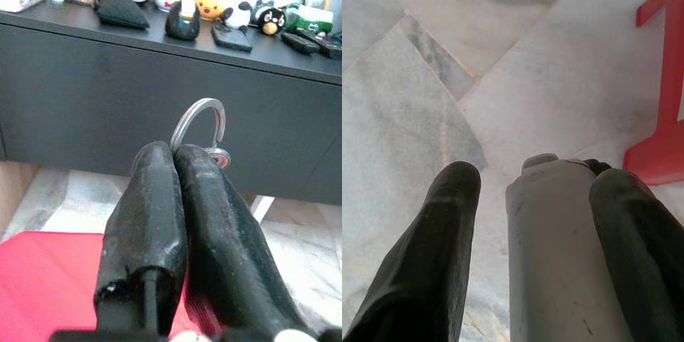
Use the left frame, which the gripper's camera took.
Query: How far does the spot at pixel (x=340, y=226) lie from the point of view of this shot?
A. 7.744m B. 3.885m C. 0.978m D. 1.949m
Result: C. 0.978m
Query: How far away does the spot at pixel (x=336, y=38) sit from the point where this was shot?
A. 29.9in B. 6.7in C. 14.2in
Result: A. 29.9in
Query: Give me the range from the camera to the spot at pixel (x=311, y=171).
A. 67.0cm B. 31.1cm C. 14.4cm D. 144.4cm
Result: A. 67.0cm
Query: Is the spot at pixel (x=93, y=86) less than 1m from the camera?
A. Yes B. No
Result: A. Yes
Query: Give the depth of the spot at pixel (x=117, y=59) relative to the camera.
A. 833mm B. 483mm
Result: B. 483mm
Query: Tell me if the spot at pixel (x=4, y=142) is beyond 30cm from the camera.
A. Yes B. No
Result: A. Yes
